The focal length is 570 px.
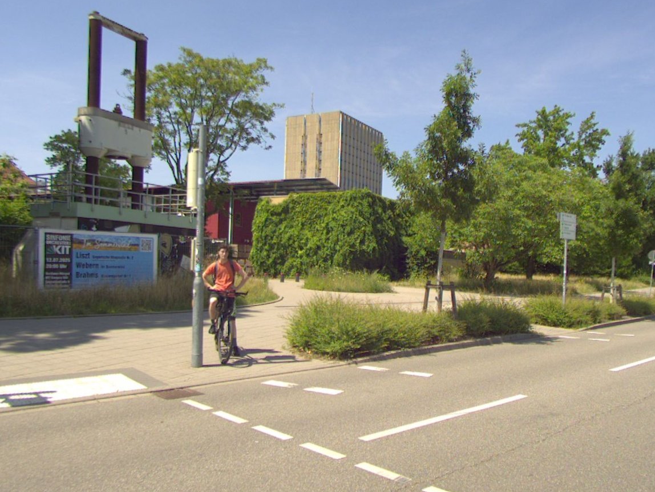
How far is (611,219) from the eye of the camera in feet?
67.8

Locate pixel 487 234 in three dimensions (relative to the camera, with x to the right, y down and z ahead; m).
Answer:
(8.33, -0.57, 29.50)

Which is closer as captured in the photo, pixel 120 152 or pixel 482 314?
pixel 482 314

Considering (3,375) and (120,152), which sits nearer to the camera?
(3,375)

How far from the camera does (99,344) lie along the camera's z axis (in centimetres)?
950

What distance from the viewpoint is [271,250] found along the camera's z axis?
130 ft

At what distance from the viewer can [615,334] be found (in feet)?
48.6

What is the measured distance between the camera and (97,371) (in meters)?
7.70

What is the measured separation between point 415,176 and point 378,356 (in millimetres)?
3936

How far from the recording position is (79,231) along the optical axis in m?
15.6

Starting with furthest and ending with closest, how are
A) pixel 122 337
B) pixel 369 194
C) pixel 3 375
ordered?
pixel 369 194 > pixel 122 337 > pixel 3 375

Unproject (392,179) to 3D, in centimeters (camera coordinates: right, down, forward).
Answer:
(149, -147, 1314)

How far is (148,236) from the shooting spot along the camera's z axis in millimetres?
17140

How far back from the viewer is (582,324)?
54.8ft

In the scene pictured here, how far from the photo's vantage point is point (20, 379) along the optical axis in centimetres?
709

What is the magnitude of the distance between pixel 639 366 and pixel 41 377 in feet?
30.5

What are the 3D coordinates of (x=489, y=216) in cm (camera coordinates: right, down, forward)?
(996, -171, 3499)

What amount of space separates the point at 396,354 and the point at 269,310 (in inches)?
247

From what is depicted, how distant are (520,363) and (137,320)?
801 cm

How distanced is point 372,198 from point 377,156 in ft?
84.7

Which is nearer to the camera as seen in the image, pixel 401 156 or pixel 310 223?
pixel 401 156

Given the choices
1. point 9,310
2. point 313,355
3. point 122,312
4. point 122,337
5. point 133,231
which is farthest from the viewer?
point 133,231

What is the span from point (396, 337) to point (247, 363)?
296cm
